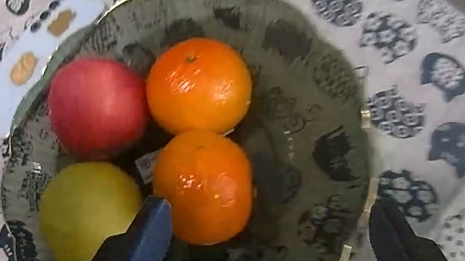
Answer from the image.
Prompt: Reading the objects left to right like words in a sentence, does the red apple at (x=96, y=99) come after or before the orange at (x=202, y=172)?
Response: before

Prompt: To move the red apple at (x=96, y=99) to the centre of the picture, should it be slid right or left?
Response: right

